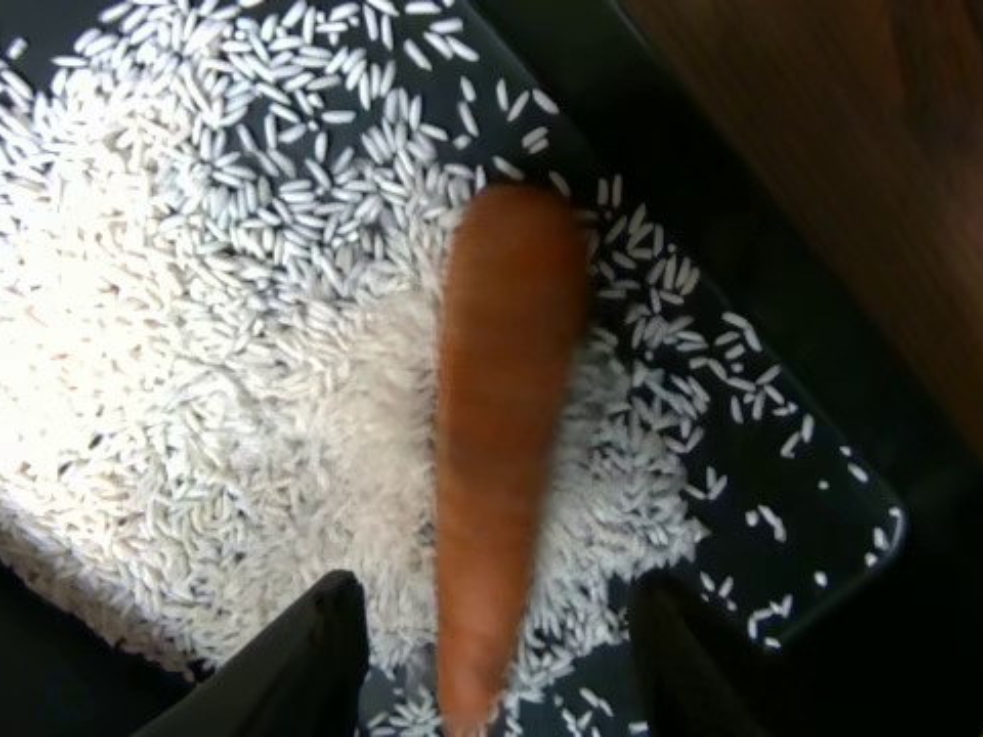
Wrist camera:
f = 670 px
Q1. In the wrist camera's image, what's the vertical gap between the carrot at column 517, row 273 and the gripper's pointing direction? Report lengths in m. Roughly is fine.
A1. up by 0.03 meters

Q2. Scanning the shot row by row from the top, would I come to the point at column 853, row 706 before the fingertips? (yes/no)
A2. no

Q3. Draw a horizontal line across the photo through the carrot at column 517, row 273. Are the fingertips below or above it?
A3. below

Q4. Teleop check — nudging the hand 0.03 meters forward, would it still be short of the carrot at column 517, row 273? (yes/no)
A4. yes

